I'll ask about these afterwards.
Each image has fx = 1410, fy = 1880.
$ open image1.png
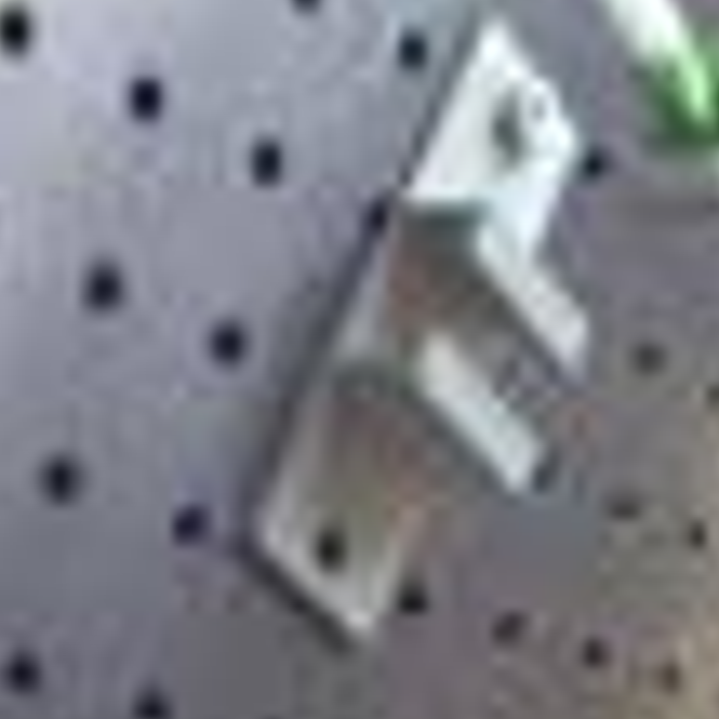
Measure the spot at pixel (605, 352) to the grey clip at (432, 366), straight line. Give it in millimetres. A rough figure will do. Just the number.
72
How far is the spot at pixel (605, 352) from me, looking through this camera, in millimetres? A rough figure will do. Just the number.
287
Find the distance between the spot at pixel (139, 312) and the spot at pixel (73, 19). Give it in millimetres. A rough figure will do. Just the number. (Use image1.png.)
37
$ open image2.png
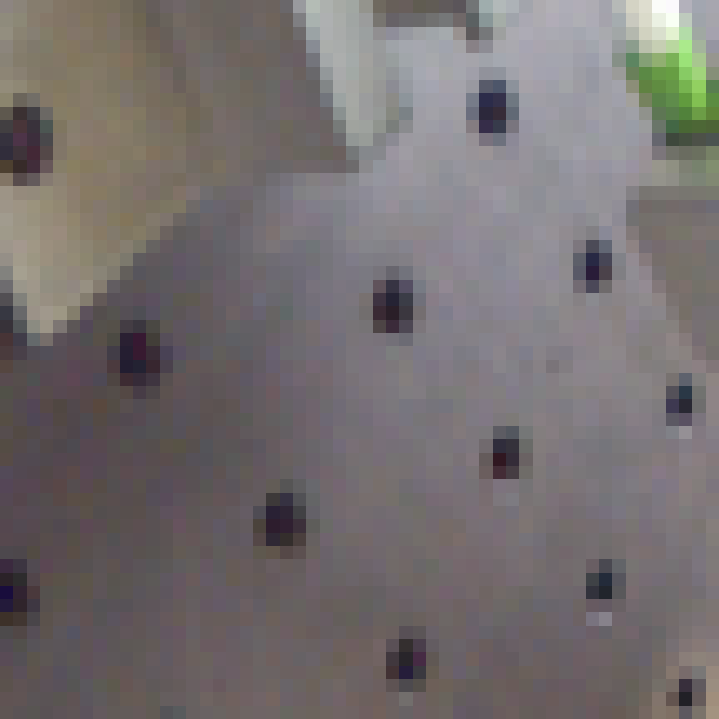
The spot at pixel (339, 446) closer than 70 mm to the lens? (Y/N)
N
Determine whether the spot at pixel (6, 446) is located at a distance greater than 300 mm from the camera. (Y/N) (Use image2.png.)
N
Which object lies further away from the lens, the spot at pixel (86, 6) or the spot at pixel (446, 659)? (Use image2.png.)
spot at pixel (446, 659)
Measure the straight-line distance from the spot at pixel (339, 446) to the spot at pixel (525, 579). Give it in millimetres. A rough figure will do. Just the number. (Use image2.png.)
34
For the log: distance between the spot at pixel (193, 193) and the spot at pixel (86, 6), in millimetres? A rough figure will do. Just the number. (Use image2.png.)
20
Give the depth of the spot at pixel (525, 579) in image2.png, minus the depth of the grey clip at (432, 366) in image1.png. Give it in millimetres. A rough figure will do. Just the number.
-37
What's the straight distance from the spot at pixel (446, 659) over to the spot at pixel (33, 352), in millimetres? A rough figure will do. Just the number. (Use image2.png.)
65
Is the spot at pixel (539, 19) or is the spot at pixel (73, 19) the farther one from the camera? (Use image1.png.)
spot at pixel (539, 19)
